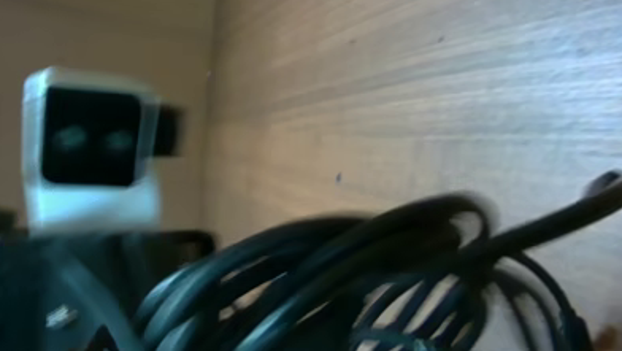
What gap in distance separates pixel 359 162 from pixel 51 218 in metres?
0.324

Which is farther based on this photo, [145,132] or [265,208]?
[265,208]

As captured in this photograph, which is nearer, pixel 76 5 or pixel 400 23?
pixel 400 23

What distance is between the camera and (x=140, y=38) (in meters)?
0.887

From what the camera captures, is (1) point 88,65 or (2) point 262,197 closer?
(2) point 262,197

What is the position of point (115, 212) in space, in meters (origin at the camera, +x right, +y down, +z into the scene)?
(-0.079, 0.015, 0.202)

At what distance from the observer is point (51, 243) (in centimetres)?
17.8

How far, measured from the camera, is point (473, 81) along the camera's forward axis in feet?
1.175

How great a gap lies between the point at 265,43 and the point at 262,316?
62.1cm

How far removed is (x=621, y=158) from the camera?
0.267 m

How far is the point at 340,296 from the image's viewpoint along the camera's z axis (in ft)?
0.432

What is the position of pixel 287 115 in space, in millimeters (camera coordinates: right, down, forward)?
(-29, -74, 630)

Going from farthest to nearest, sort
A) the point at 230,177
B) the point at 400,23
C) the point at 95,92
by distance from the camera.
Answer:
the point at 230,177 > the point at 400,23 > the point at 95,92

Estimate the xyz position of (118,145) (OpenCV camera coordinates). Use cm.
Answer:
(-7.6, -1.2, 19.6)

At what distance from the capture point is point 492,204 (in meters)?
0.337

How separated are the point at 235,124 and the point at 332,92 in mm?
309

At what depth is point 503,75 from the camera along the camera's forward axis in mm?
335

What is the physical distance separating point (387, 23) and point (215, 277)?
365 millimetres

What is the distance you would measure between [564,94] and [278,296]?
0.234m

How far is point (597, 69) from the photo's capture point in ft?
0.917

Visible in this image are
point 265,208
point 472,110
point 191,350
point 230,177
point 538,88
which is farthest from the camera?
point 230,177

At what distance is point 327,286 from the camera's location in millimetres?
129

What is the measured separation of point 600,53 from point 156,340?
262 mm
